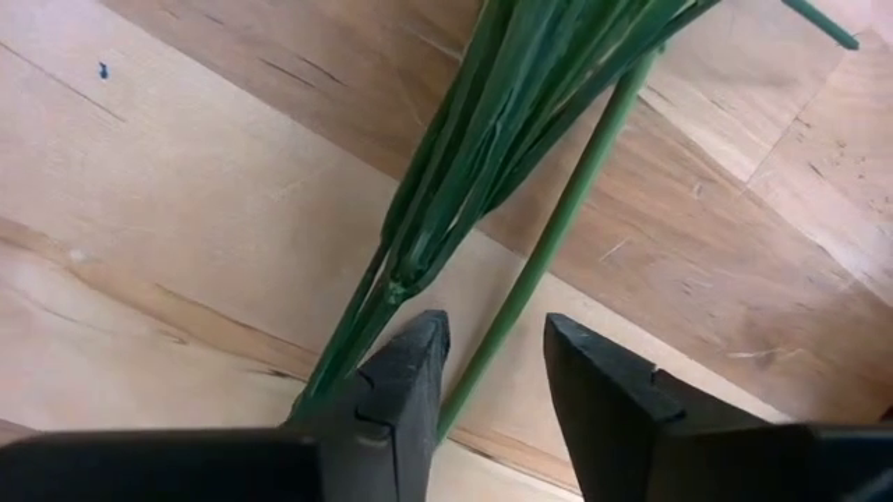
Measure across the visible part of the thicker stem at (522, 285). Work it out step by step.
Physical size ≈ 10.3 cm
Endpoints: (440, 439), (648, 54)
Apparent size = √((648 - 440)² + (439 - 54)²) = 438 px
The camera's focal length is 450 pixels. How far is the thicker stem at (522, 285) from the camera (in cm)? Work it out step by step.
Depth = focal length · physical size / apparent size = 450 · 10.3 / 438 = 10.6 cm
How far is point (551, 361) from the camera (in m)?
0.098
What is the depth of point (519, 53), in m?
0.083
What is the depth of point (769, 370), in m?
0.139
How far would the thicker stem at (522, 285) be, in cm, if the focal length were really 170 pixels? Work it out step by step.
Depth = focal length · physical size / apparent size = 170 · 10.3 / 438 = 4.0 cm
